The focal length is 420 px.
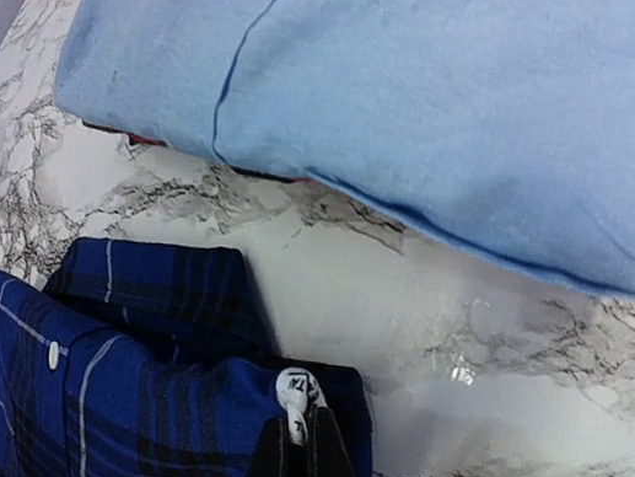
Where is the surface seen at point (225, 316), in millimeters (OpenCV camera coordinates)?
(-40, 35, 183)

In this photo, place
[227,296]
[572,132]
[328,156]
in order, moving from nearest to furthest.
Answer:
[572,132]
[328,156]
[227,296]

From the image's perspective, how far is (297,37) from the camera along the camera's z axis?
0.363 ft

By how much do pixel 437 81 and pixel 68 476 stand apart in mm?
211

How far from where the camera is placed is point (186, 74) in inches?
4.80

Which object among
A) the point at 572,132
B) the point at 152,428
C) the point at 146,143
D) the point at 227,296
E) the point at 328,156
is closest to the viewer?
the point at 572,132

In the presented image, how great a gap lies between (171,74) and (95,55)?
83mm

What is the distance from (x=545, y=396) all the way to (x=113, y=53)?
8.81 inches

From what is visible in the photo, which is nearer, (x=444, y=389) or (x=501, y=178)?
(x=501, y=178)

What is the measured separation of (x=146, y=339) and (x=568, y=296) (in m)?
0.183

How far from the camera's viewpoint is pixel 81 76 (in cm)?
17.7

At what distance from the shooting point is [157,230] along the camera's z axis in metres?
0.226

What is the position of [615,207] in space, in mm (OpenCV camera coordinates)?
(59, -5, 69)

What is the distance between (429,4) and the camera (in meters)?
0.102

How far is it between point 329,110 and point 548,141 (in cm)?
5.2

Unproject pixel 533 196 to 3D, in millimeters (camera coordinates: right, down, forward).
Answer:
(44, -8, 77)

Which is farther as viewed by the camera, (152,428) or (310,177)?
(152,428)

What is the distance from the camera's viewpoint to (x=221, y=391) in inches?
5.05

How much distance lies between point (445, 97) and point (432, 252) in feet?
0.273

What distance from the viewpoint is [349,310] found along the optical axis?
0.174m

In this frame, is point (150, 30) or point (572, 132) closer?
point (572, 132)

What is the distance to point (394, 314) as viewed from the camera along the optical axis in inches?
6.54

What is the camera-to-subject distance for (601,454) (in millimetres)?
121
